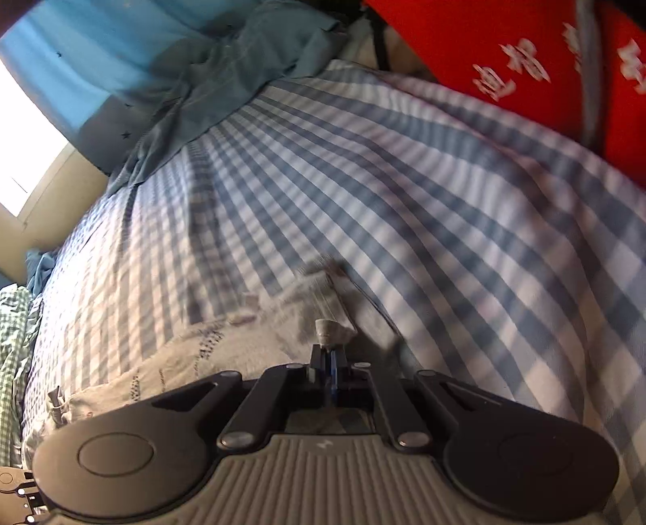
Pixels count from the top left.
### The checked bedsheet seen at (404, 194) — depth? Roughly is fine.
25 cm

### How much farther from the camera is the rumpled teal blanket seen at (210, 81) than the red cloth seen at (505, 61)? Roughly is fine.
56 cm

### What's the distance from my viewpoint to the surface at (286, 112)? Roughly is fine.
49 cm

### What's the spatial distance between the checked bedsheet seen at (404, 194) and the red cloth seen at (505, 61)? Roughly is fine.
17 cm

### Given the surface at (93, 254) and the surface at (453, 156), return the one farther from the camera.
The surface at (93, 254)

### If you measured straight from the rumpled teal blanket seen at (210, 81) to the surface at (175, 169) with a ruler, what would you get? Roughly is fine.
40 cm

### I'd like the distance from the camera to the surface at (510, 65). Roughly is fine.
18 cm

